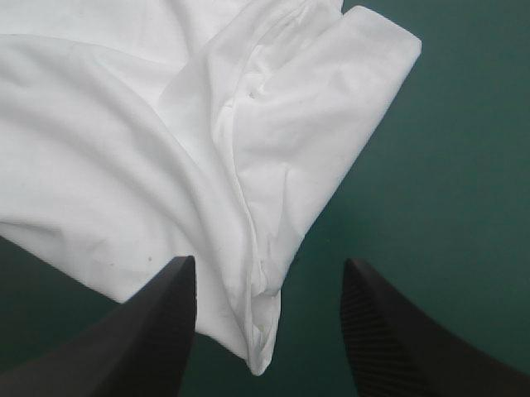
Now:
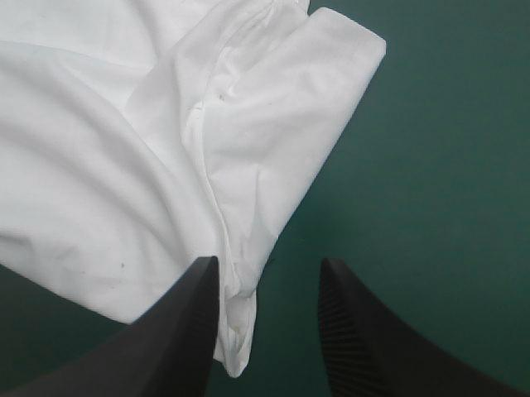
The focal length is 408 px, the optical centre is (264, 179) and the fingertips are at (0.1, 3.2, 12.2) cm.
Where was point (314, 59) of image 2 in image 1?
[346, 59]
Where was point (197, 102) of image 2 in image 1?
[228, 100]
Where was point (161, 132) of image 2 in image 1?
[191, 129]
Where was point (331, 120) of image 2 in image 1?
[362, 120]
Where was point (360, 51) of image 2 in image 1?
[394, 51]
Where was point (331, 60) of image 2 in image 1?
[364, 60]
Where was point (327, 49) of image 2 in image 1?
[360, 48]
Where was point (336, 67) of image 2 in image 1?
[369, 67]
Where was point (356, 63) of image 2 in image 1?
[390, 63]
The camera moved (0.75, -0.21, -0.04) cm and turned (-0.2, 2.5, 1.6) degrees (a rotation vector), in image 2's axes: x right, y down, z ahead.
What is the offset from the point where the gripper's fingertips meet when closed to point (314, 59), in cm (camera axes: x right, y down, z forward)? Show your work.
In image 1: (346, 59)
Lens distortion: small, but the parallax is too slight for a reliable depth
Depth by eye: about 28.4 cm
Right of the camera = (x - centre x) * depth / focal length = (314 - 264) * 28.4 / 408 = 3.5 cm
Down from the camera = (y - centre y) * depth / focal length = (59 - 179) * 28.4 / 408 = -8.4 cm
Offset = (right, down, depth) - fingertips = (3.5, -8.4, 28.4) - (0.1, 3.2, 12.2) = (3.4, -11.6, 16.2) cm
Between the fingers? no
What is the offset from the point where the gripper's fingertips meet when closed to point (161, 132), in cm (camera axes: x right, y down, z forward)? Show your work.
In image 1: (191, 129)
Lens distortion: small
Corrected for the turn = (191, 129) rotated by (0.2, -2.5, -1.6) degrees = (171, 129)
Disparity in x = 171 - 161 = 10 px
Pixels from centre = 171 - 264 = -93 px
Depth = (focal length * move right - pixels from centre * move ahead) / disparity = (408 * 0.75 - (-93) * (-0.04)) / 10 = (306 - 3.72) / 10 = 302.28 / 10 = 30.2 cm
Right of the camera = (x - centre x) * depth / focal length = (161 - 264) * 30.2 / 408 = -7.6 cm
Down from the camera = (y - centre y) * depth / focal length = (132 - 179) * 30.2 / 408 = -3.5 cm
Offset = (right, down, depth) - fingertips = (-7.6, -3.5, 30.2) - (0.1, 3.2, 12.2) = (-7.7, -6.7, 18.0) cm
Between the fingers? no
